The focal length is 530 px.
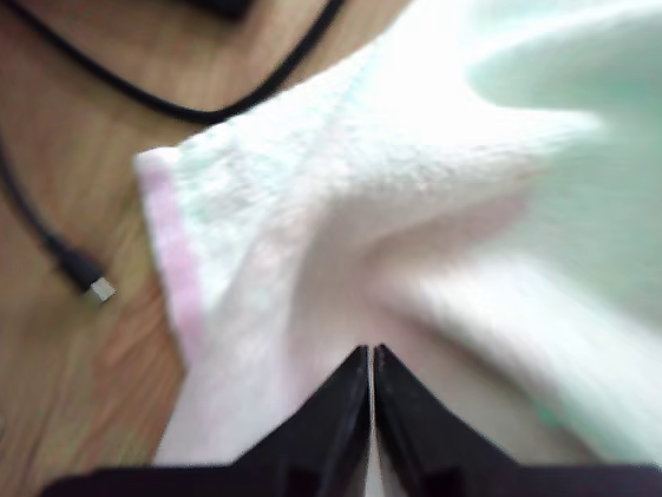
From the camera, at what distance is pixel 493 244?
0.485 feet

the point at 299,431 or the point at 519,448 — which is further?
the point at 519,448

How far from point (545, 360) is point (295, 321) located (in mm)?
72

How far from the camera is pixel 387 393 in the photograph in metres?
0.10

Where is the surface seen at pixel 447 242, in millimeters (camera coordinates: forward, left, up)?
(152, -34, 2)

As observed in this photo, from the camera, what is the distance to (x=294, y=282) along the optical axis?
0.17m

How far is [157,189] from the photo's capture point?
7.49 inches

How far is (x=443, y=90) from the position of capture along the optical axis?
15.9 cm

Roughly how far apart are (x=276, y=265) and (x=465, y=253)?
0.06 m

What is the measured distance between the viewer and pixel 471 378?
0.14 metres

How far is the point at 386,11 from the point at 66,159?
0.13m

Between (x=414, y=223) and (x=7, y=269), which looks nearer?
(x=414, y=223)

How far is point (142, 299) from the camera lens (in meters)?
0.18

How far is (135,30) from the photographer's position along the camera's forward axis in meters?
0.20

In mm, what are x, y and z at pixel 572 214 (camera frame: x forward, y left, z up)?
(142, -65, 9)

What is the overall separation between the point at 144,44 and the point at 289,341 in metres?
0.12

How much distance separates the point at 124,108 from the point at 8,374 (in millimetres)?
106

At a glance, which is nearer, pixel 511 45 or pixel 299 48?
pixel 511 45

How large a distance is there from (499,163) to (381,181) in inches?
1.32

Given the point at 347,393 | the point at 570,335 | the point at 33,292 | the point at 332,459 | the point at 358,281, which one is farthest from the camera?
the point at 33,292

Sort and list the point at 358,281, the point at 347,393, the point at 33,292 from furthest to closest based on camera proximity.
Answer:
the point at 33,292
the point at 358,281
the point at 347,393

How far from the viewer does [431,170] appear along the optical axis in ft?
0.49

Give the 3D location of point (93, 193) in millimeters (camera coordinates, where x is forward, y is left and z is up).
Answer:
(200, 87, 20)
